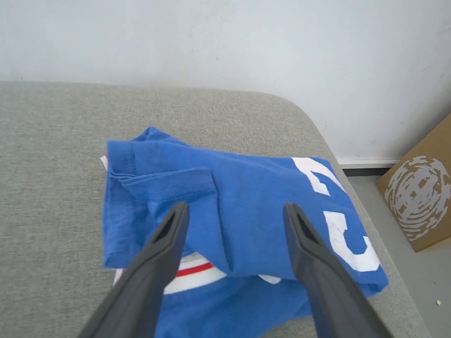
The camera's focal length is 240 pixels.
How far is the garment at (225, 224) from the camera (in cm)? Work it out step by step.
True span ≈ 14.8 cm
Endpoints: (192, 146), (270, 330)
Span in the image = √((270 − 192)² + (330 − 146)²) = 200 px
Depth = focal length × true span / span in the image = 240 × 14.8 / 200 = 17.8 cm
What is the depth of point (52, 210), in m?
0.19
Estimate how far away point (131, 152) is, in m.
0.19
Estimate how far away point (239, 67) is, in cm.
44.8
